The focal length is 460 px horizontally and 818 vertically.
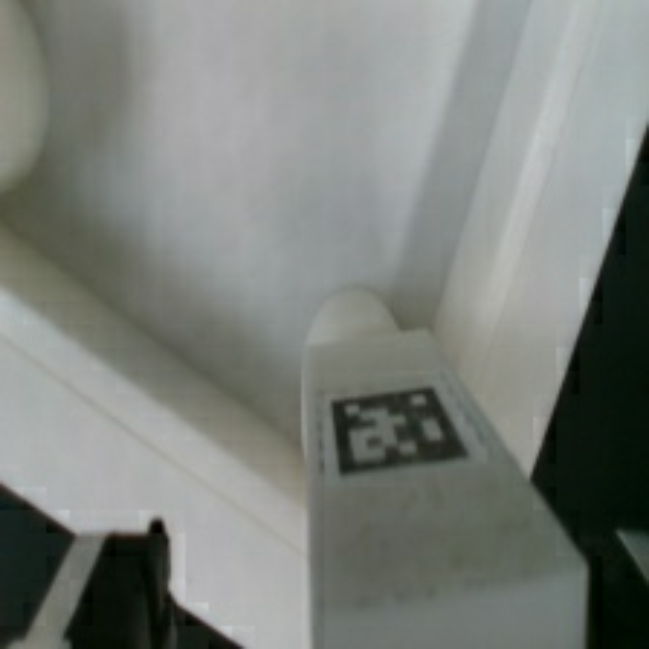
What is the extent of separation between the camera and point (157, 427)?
0.12 m

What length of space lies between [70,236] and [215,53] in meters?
0.05

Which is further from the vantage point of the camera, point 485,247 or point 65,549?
point 65,549

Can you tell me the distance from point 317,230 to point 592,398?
0.326ft

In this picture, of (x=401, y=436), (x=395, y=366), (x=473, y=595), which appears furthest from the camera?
(x=395, y=366)

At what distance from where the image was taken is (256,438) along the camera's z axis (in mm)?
136

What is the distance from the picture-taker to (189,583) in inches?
4.89

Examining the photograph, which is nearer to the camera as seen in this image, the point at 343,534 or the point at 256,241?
the point at 343,534

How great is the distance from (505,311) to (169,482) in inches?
3.64

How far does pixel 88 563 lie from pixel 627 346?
16.2cm

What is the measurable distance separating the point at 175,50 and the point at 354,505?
0.328ft

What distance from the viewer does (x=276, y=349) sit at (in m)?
0.14

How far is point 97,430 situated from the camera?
0.12 m

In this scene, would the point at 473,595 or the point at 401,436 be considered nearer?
the point at 473,595

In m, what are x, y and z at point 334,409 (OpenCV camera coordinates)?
(0.001, 0.010, 0.091)

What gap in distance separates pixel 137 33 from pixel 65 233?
0.131 feet

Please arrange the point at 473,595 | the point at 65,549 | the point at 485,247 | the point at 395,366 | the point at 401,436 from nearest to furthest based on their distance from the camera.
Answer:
the point at 473,595, the point at 401,436, the point at 395,366, the point at 485,247, the point at 65,549

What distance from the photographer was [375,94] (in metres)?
0.14

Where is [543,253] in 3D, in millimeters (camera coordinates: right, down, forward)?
(56, -10, 121)

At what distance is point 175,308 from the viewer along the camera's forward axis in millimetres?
141

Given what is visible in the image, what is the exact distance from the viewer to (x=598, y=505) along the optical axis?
0.531 feet

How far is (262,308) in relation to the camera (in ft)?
0.47

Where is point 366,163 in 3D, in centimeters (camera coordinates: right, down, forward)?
(1.1, -2.7, 14.0)
